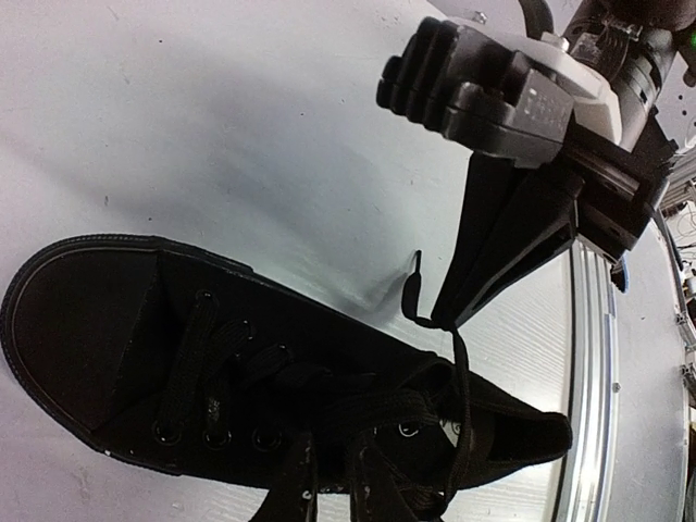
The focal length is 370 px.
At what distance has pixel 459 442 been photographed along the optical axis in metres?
0.125

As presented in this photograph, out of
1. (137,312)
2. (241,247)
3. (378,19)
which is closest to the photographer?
(137,312)

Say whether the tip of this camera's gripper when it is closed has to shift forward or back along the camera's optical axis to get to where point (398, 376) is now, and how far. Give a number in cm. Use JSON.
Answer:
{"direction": "forward", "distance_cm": 3.3}

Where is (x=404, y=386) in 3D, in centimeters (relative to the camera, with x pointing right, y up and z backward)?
(2.3, -4.7, -12.5)

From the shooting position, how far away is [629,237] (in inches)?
4.74

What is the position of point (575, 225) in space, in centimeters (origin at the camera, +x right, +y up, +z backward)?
(10.2, 1.2, -13.7)

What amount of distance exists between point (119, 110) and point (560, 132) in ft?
0.673

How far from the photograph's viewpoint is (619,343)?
336 mm

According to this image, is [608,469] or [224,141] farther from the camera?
[608,469]

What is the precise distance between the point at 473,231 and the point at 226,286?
0.322 feet

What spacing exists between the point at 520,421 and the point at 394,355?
0.256 feet

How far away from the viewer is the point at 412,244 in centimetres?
23.7

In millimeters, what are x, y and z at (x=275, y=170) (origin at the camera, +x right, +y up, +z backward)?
(-36, 48, -205)

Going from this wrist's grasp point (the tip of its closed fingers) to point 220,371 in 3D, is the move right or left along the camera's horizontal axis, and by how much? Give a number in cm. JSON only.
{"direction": "left", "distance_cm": 3.8}

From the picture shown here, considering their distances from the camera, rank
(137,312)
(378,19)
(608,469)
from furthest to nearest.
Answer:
(378,19)
(608,469)
(137,312)

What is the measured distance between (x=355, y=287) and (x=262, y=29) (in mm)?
207

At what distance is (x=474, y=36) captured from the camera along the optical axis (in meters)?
0.063

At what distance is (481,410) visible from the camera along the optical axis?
0.152 meters

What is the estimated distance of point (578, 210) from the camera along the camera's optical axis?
0.137 m

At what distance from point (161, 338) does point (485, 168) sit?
0.431ft

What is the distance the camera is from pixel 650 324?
42.2 centimetres

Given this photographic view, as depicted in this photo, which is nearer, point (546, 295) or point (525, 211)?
point (525, 211)

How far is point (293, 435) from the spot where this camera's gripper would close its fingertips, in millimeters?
26

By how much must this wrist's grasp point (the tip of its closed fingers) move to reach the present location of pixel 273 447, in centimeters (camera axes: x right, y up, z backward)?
(-2.2, -1.2, -1.6)

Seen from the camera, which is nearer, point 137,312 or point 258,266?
point 137,312

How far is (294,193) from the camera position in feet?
0.677

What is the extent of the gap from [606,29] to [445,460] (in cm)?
19.5
